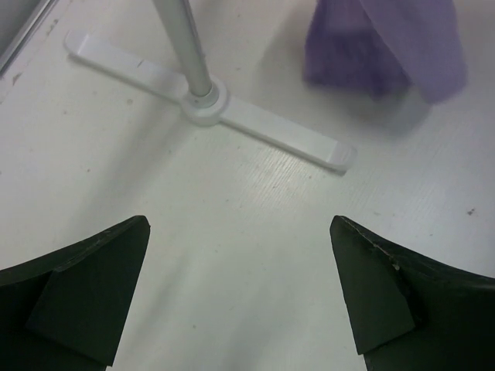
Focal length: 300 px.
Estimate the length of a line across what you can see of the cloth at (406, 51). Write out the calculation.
Physical span ≈ 15.8 cm
Edges: (305, 51), (462, 51)
Span in the image = 462 - 305 = 157 px
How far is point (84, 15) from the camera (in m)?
0.388
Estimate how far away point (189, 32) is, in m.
0.230
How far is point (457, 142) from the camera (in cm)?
35.6
